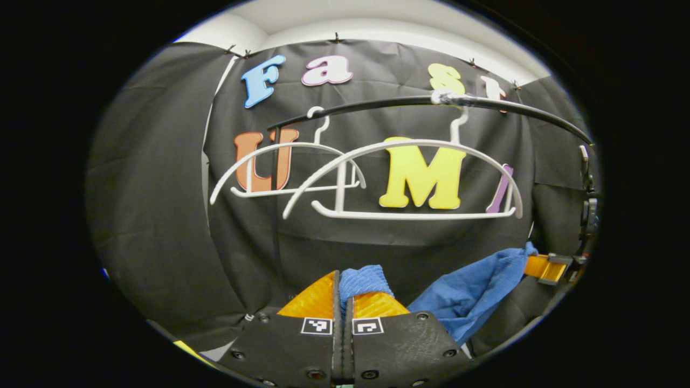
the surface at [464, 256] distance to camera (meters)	0.580
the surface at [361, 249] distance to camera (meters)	0.593
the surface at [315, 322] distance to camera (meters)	0.059
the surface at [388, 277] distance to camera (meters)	0.590
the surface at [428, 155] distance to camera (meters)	0.558
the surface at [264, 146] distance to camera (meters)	0.627
